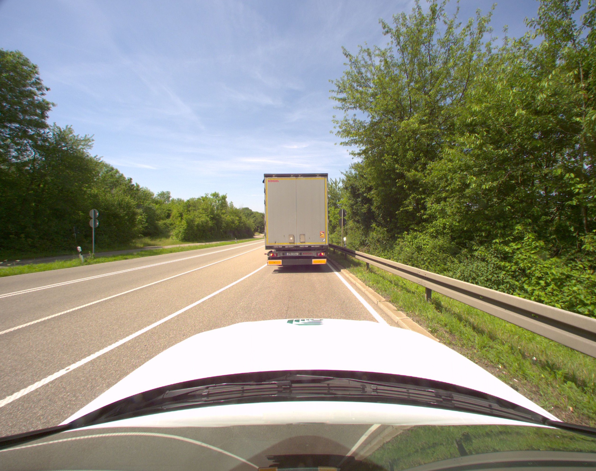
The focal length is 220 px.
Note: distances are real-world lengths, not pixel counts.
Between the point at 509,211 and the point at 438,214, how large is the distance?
1.67m

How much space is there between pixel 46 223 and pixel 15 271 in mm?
14699

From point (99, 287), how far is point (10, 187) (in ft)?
64.3

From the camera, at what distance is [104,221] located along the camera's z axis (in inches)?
988

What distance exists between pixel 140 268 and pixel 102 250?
670 inches

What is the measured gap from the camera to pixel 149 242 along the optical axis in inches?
1479

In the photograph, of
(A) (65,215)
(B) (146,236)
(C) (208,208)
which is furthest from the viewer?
(C) (208,208)

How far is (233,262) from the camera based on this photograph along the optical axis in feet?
42.0

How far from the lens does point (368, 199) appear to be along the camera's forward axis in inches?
603

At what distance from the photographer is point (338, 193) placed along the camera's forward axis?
1236 inches

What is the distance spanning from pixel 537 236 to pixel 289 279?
6.78 meters

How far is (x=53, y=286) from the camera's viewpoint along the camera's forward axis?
699 centimetres

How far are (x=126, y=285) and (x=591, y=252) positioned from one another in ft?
36.8

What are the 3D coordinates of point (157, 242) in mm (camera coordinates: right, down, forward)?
(-25288, 1468, 38916)

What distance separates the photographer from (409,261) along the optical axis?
9.72 metres

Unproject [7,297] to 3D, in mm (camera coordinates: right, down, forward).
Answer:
(-7651, 1615, 5779)

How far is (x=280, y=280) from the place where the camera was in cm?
767

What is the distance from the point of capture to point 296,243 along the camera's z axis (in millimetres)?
8944

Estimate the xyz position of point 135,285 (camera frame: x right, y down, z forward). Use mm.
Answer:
(-5272, 1590, 7061)

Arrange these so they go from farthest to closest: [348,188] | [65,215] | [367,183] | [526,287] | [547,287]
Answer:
1. [65,215]
2. [348,188]
3. [367,183]
4. [526,287]
5. [547,287]

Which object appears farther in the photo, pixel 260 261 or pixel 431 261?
pixel 260 261

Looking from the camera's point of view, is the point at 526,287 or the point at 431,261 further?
the point at 431,261

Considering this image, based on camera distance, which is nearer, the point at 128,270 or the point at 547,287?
the point at 547,287
